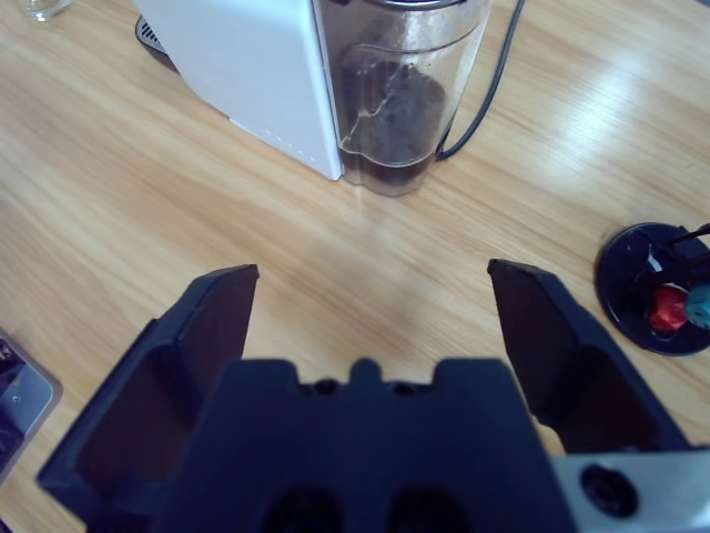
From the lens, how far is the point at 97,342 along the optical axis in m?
0.265

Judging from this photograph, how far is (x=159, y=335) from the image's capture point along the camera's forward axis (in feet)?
0.240

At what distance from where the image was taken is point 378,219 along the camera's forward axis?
0.288 metres

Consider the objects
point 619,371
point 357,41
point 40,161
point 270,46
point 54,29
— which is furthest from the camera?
point 54,29

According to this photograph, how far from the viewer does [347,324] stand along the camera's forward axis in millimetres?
267

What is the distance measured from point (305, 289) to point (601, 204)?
0.880ft

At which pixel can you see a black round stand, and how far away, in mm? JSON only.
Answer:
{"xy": [653, 283], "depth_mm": 249}

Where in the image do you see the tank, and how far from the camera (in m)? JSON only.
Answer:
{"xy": [399, 94], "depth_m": 0.185}

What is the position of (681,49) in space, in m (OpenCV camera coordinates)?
(0.335, -0.246, 0.327)

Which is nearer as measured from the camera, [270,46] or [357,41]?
[357,41]

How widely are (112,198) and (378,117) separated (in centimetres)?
25.6

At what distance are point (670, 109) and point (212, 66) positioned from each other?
1.366 ft

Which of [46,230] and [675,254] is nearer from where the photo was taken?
[675,254]

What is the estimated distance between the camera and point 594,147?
30.1 centimetres

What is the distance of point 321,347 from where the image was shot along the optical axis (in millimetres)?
263

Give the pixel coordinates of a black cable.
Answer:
(494,86)

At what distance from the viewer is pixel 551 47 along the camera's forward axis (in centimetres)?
32.9

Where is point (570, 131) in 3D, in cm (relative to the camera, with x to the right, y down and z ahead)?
(19.3, -14.1, 30.6)

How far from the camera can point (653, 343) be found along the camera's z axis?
25.2 cm

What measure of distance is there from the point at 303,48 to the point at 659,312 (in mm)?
292
